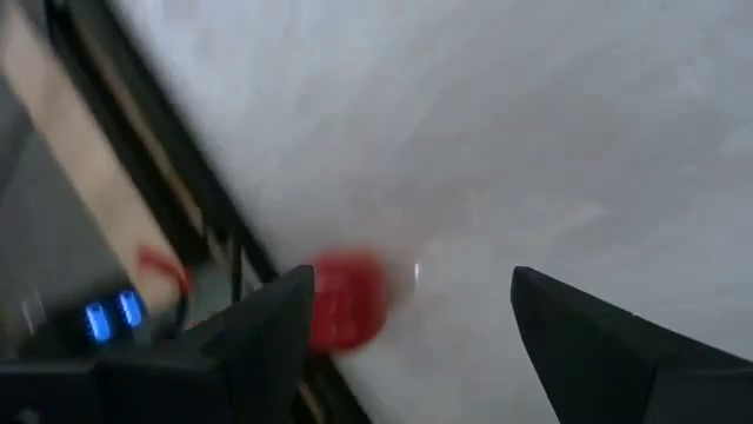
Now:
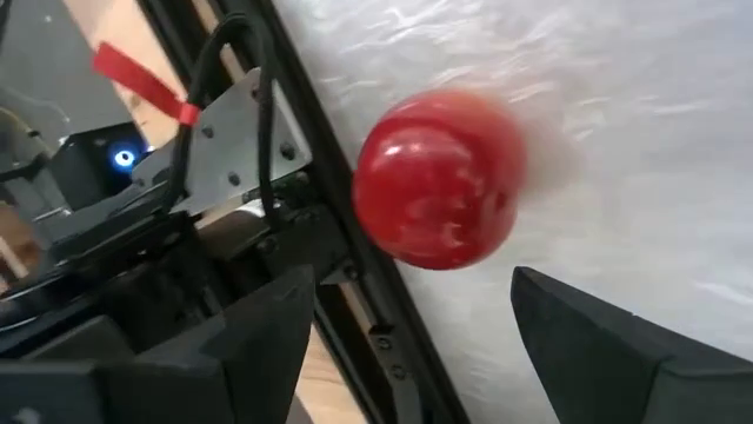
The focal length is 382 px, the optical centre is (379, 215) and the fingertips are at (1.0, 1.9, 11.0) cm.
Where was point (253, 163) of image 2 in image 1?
[229, 298]
